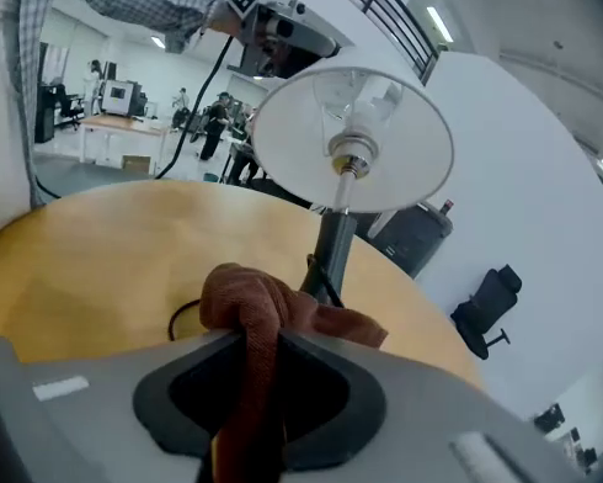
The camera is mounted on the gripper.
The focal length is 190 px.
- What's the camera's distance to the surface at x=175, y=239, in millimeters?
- 216 millimeters.
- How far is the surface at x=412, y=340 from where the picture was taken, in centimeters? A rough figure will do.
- 33 centimeters.
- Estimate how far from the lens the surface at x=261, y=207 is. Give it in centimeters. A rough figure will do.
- 43 centimeters.
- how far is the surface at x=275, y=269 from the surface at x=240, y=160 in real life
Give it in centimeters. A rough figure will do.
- 219 centimeters.
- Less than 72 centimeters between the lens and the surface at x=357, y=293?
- Yep.
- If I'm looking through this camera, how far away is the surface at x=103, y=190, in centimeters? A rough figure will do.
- 19 centimeters.
